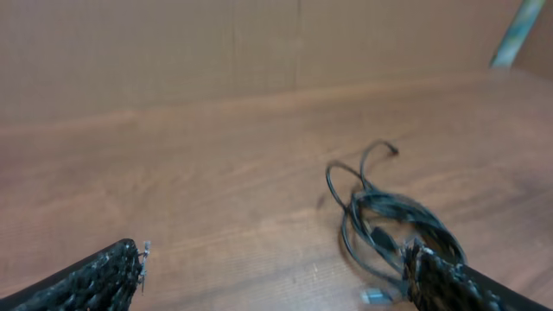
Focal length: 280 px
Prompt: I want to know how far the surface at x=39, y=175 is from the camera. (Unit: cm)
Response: 42 cm

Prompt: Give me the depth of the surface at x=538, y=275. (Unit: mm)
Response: 314 mm

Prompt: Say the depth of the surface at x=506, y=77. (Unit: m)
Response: 0.81 m

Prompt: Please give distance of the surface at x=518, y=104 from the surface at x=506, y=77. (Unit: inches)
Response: 8 in

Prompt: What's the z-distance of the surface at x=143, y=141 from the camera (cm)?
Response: 50 cm

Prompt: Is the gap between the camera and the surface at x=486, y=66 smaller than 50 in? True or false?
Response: true

